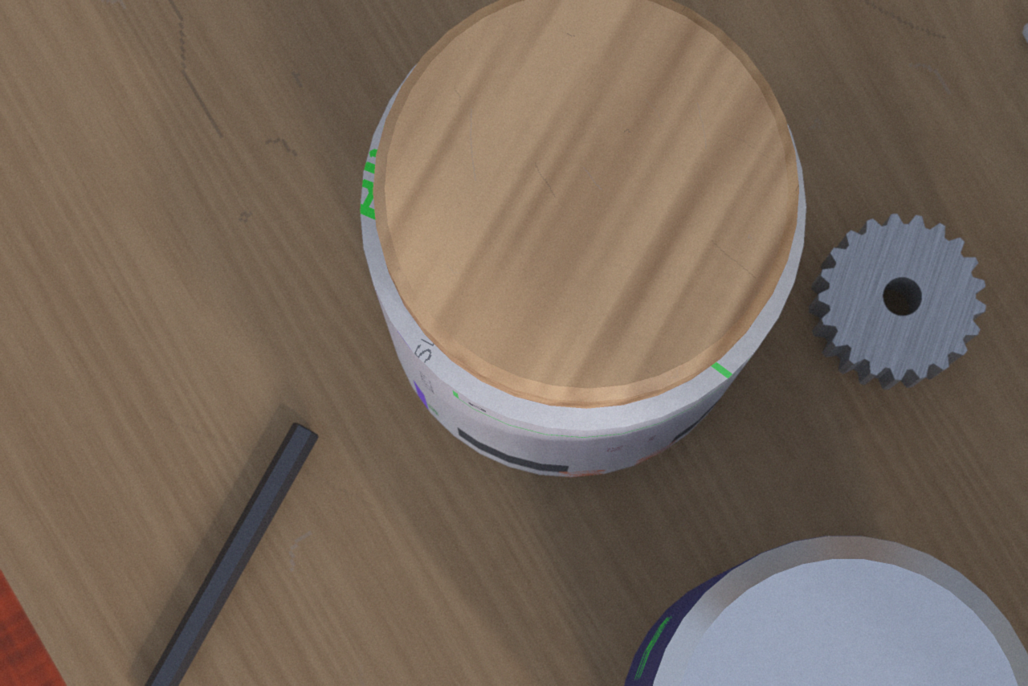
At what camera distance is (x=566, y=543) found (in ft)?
1.90

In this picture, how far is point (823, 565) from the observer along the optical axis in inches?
18.00

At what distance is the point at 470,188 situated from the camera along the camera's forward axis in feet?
1.49

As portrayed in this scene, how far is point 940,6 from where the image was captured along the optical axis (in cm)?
59.3

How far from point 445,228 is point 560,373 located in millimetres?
30

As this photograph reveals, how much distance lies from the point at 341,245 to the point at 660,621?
0.11 meters

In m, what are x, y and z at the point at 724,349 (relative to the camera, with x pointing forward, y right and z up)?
(0.451, 0.034, -0.001)

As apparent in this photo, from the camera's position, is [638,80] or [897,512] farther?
[897,512]

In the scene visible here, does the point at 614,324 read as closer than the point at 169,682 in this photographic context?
Yes

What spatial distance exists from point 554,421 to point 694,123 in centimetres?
5.6

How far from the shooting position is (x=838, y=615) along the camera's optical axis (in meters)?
0.46

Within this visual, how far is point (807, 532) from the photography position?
0.58 meters

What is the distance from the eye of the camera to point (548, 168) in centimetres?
45.3

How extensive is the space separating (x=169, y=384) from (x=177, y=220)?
1.38 inches

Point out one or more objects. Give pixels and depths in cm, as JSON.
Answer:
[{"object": "jar", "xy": [581, 227], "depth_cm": 45.2}]

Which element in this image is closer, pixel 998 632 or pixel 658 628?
pixel 998 632

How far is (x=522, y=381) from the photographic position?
450 mm

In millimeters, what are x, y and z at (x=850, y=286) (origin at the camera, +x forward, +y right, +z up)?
(567, 69, 12)
